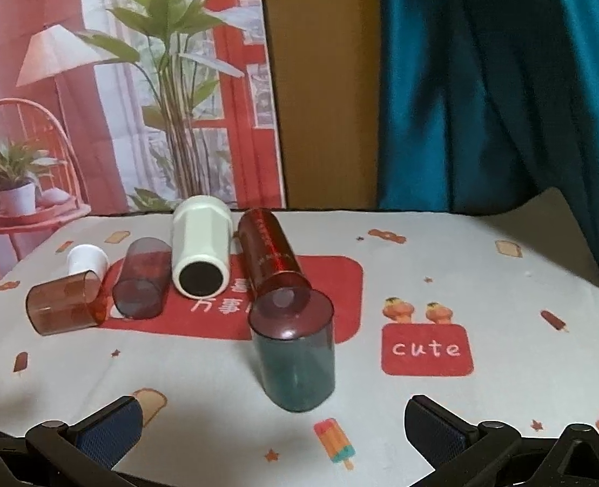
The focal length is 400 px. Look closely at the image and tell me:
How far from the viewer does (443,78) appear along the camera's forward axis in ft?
1.74

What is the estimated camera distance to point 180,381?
375 mm

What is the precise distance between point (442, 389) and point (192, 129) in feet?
2.47

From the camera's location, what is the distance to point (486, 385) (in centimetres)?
34.1

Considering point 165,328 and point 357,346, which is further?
point 165,328

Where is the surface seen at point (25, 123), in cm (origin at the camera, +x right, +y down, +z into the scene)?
(-67.7, -33.1, 81.6)

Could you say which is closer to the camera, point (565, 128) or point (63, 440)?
point (63, 440)

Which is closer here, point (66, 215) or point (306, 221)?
point (306, 221)

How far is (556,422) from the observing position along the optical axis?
11.40 inches

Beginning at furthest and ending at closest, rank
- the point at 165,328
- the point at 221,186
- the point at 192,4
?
1. the point at 221,186
2. the point at 192,4
3. the point at 165,328

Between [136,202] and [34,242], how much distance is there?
36.0 cm

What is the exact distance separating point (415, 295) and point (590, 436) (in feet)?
1.35

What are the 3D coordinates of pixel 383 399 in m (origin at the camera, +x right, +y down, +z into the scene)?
(0.078, 0.139, 0.341)

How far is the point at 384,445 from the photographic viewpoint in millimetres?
299

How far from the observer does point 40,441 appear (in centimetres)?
6.9

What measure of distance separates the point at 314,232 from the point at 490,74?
1.177ft

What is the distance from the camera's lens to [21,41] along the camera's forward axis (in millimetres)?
708

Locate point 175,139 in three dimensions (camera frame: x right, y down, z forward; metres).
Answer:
(-0.278, -0.245, 0.876)

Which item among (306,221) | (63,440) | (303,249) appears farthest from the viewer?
(306,221)

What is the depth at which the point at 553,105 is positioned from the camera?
0.41 meters

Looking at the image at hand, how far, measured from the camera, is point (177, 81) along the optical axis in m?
0.81

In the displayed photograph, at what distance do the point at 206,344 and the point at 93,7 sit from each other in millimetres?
786

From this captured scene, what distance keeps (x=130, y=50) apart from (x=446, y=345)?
0.83 metres
